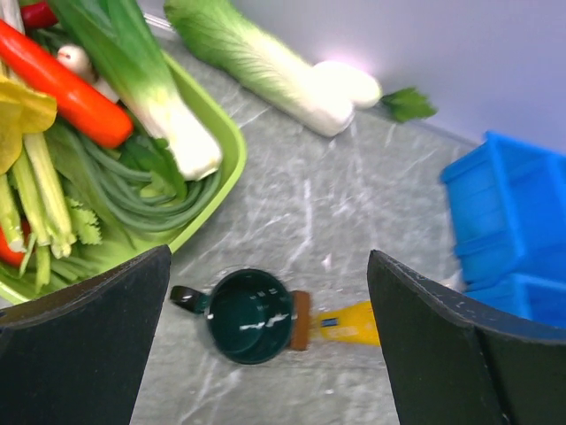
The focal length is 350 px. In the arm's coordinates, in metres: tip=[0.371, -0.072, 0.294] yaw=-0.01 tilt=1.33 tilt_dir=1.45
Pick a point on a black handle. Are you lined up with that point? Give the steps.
Black handle: pixel (186, 297)
Spot straight below the gripper: (178, 324)
Error right in the image ≈ -0.005 m (as if seen from straight overhead; perspective puts the point's pixel right of the landing spot)
Error up in the image ≈ 0.017 m
Image right, in the arm's axes = (cos(yaw), sin(yaw)) = (cos(-0.01), sin(-0.01)) = (1.000, -0.010)
Image up, in the arm's axes = (-sin(yaw), cos(yaw)) = (0.010, 1.000)
Move = error right × image right + error up × image up = -0.005 × (1.000, -0.010) + 0.017 × (0.010, 1.000) = (-0.005, 0.017) m
New position = tip + move = (0.371, -0.072) + (-0.005, 0.017) = (0.366, -0.055) m
Distance to move = √((-0.005)² + 0.017²) = 0.018 m
Lined up (within 0.02 m)? 0.018 < 0.02, so yes
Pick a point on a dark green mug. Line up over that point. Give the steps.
Dark green mug: pixel (248, 312)
Spot straight below the gripper: (178, 324)
Error right in the image ≈ 0.076 m
Error up in the image ≈ 0.017 m
Image right, in the arm's axes = (cos(yaw), sin(yaw)) = (cos(-0.01), sin(-0.01)) = (1.000, -0.010)
Image up, in the arm's axes = (-sin(yaw), cos(yaw)) = (0.010, 1.000)
Move = error right × image right + error up × image up = 0.076 × (1.000, -0.010) + 0.017 × (0.010, 1.000) = (0.076, 0.016) m
New position = tip + move = (0.371, -0.072) + (0.076, 0.016) = (0.447, -0.056) m
Distance to move = √(0.076² + 0.016²) = 0.078 m
Lined up to begin with (within 0.02 m)? 0.078 ≥ 0.02, so no
